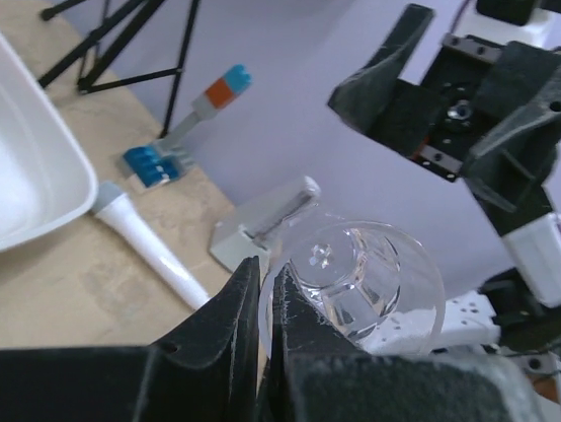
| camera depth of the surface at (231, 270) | 27.4 in |
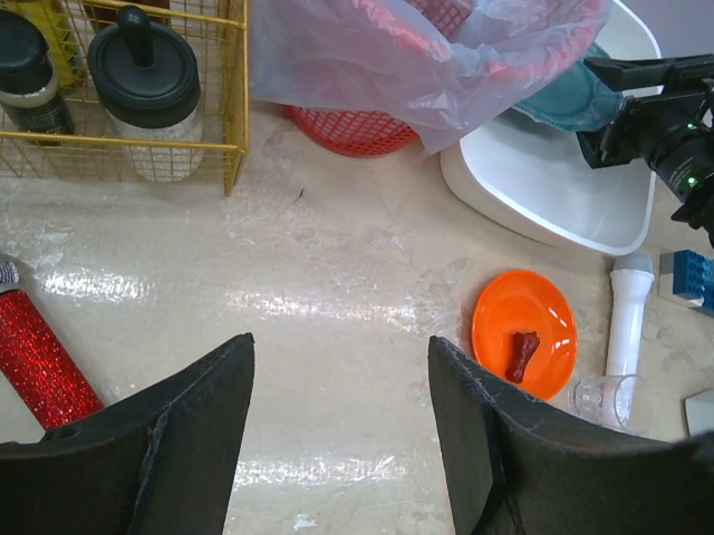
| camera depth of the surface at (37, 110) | 11.2 in |
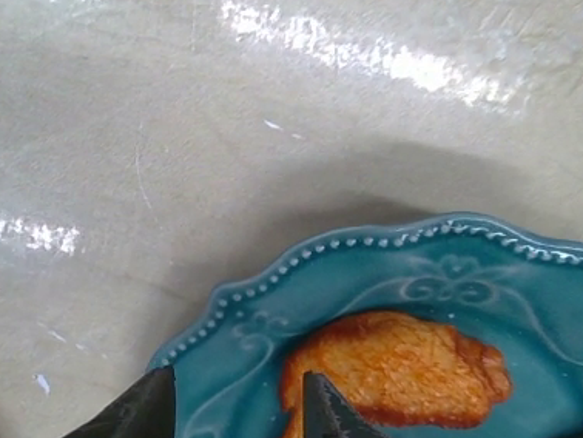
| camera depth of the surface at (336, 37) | 8.1 in |
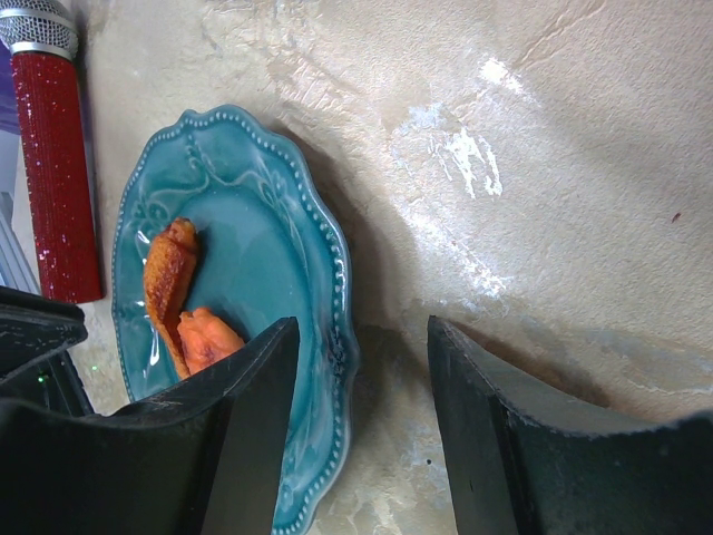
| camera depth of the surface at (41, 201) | 12.5 in |
